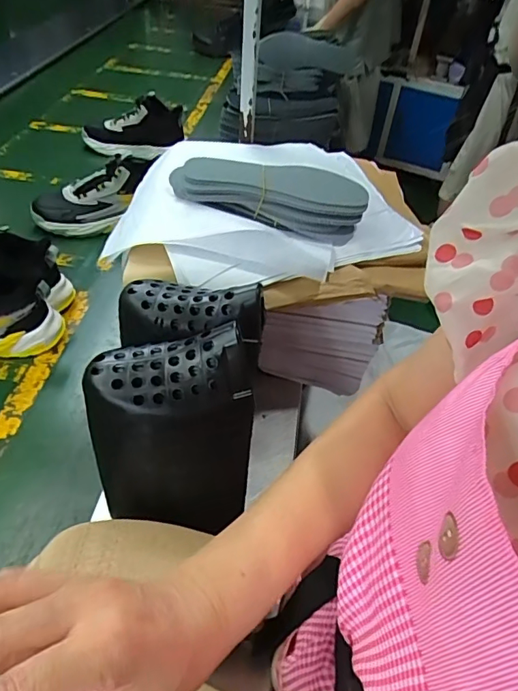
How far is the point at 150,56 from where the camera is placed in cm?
213.9

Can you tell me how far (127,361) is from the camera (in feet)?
1.50

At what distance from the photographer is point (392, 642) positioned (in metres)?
0.23

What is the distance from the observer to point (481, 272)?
24.1 centimetres

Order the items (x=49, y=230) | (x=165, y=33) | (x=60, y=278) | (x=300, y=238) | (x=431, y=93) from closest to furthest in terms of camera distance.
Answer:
(x=300, y=238), (x=60, y=278), (x=49, y=230), (x=165, y=33), (x=431, y=93)

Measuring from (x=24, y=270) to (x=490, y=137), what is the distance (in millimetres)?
1746

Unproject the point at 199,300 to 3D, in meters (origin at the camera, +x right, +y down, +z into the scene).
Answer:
(-0.062, -0.047, 0.511)

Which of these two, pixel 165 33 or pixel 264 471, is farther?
pixel 165 33

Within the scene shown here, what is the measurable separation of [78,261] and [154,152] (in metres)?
0.46

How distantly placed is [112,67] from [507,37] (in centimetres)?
143.4

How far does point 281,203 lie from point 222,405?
0.986 feet

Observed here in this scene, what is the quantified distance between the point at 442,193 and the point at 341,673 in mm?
1972

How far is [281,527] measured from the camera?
0.30 metres

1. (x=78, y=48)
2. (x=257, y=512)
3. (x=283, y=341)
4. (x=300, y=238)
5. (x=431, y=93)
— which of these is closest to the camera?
(x=257, y=512)

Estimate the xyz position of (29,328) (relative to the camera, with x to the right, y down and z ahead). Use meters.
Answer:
(-0.355, -0.027, 0.753)

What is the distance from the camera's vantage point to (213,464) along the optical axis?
498 millimetres

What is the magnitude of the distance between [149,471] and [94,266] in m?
0.58

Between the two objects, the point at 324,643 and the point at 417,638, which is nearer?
the point at 417,638

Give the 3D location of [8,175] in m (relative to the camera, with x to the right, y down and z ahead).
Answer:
(-0.609, -0.413, 1.184)

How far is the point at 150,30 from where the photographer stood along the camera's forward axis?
2222 mm

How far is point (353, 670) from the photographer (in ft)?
0.94

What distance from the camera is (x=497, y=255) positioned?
239mm

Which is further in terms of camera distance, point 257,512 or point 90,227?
point 90,227
